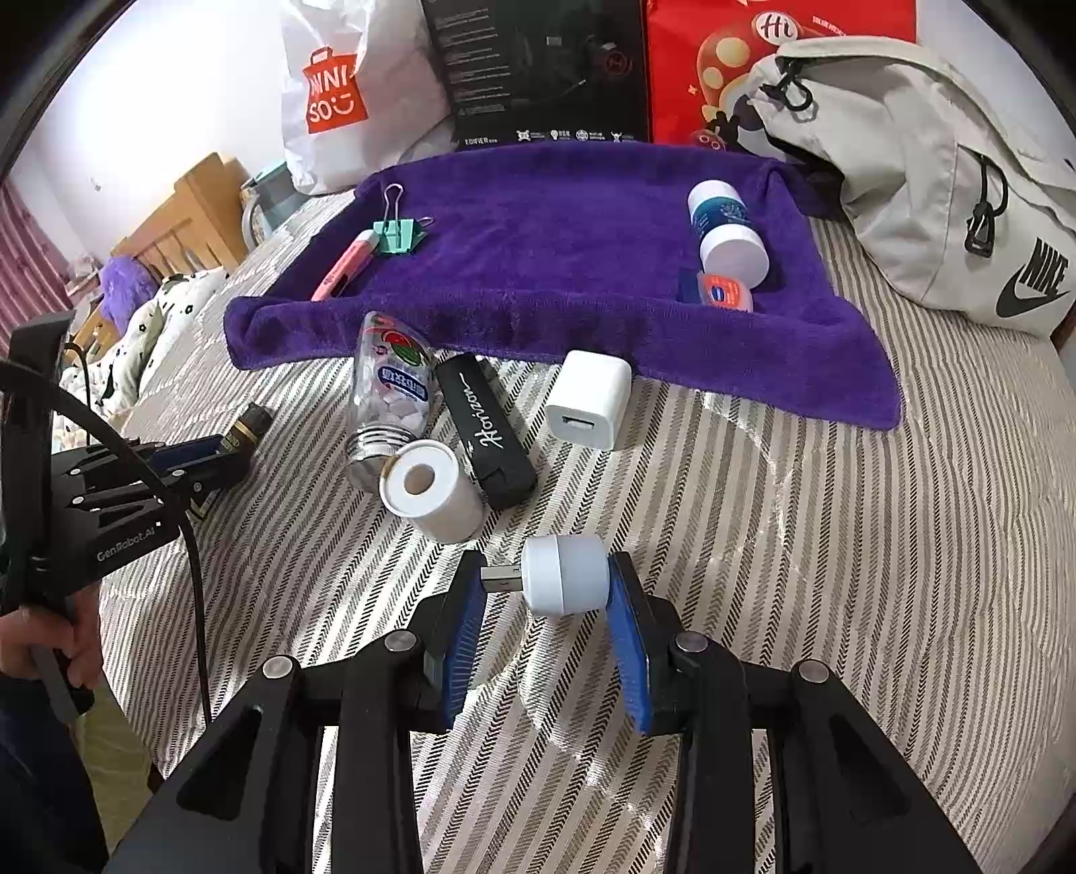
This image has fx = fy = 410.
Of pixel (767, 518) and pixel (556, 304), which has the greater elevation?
pixel (556, 304)
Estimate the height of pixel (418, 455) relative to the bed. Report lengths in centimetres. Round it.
3 cm
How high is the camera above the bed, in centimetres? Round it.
14 cm
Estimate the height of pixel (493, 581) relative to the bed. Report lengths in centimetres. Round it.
3 cm
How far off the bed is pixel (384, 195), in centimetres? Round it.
3 cm
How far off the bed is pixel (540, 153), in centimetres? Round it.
3 cm
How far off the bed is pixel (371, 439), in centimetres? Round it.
3 cm
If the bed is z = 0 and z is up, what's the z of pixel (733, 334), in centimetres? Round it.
3 cm
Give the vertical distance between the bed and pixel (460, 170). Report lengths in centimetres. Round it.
3 cm
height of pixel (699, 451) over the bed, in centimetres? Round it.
0 cm
